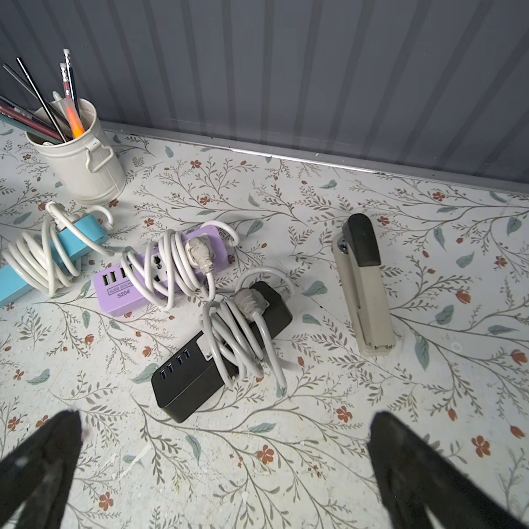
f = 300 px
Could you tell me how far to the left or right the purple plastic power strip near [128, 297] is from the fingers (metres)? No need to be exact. left by 0.11 metres
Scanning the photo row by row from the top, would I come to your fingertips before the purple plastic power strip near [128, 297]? no
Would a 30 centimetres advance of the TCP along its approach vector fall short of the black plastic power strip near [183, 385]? no
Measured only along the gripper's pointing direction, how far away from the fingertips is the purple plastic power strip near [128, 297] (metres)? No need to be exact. 0.22 metres
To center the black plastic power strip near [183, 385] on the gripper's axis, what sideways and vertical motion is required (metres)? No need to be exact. left by 0.04 metres, then down by 0.14 metres
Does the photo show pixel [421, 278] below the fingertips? no
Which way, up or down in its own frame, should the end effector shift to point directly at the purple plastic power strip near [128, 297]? down
